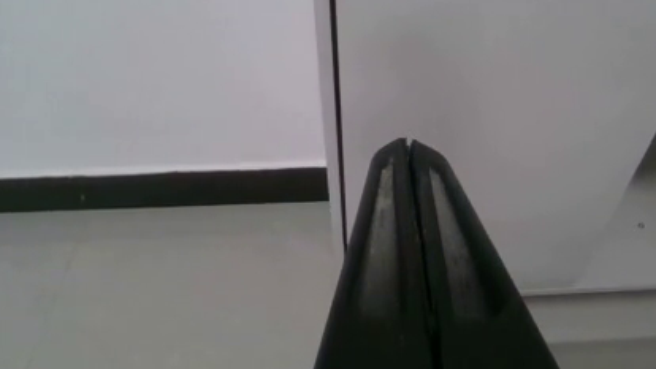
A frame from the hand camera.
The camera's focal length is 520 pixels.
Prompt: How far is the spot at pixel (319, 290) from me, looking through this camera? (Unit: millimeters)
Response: Estimated at 749 millimetres.

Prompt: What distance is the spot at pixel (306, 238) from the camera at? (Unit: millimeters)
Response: 801 millimetres or so.

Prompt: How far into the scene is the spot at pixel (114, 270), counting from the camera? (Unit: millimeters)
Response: Depth: 787 millimetres.

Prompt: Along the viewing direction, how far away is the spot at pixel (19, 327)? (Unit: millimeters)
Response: The depth is 744 millimetres.

